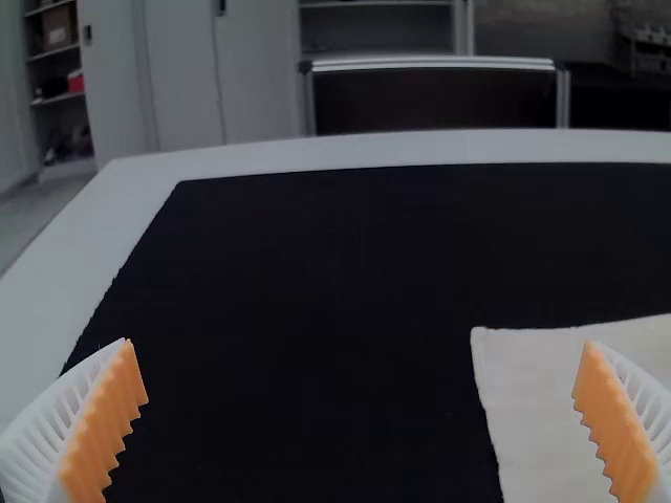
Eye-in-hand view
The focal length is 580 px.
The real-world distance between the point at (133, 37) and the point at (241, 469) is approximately three hundred fifty-six centimetres.
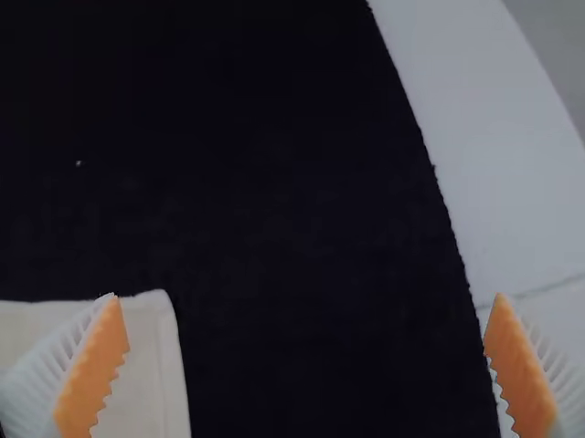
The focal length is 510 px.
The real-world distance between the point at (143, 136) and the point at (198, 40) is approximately ten centimetres.
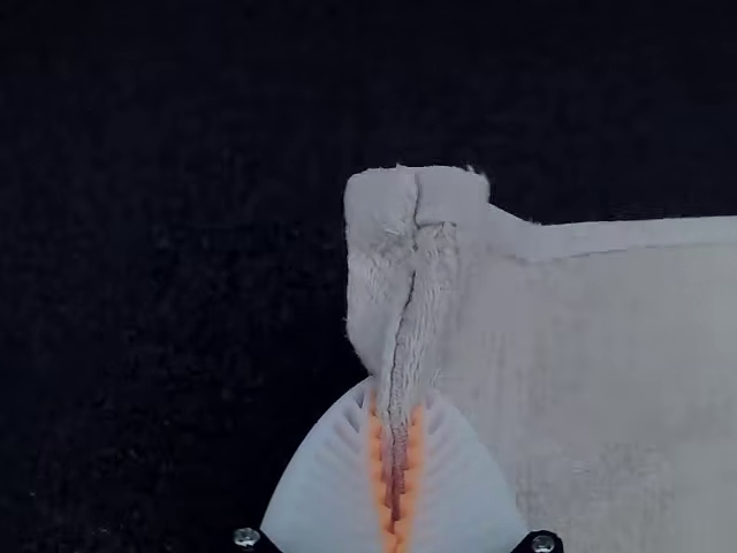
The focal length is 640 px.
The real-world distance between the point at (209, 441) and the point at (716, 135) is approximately nineteen centimetres.
